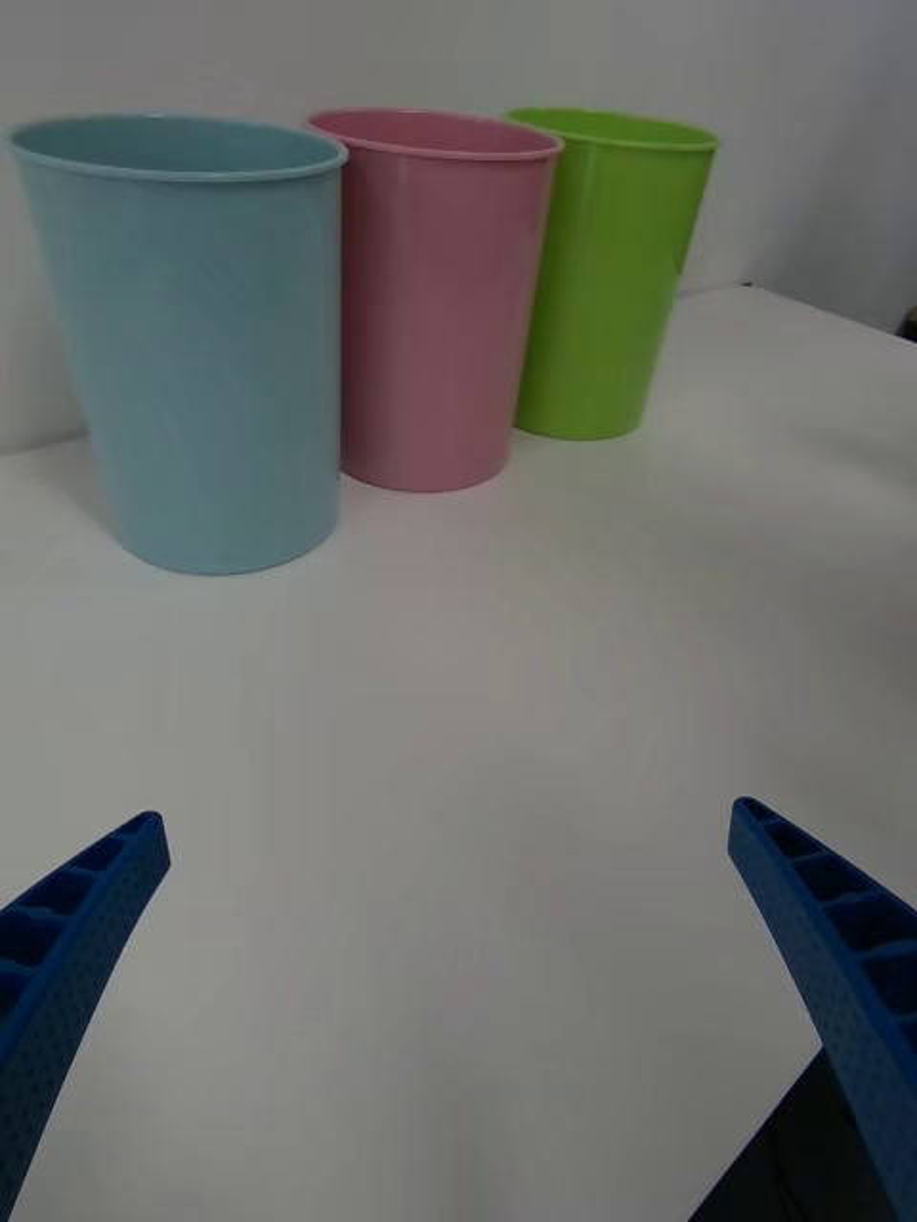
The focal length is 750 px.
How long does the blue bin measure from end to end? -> It's 261 mm long.
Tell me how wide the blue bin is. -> I'd estimate 142 mm.
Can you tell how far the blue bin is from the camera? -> Close to 358 mm.
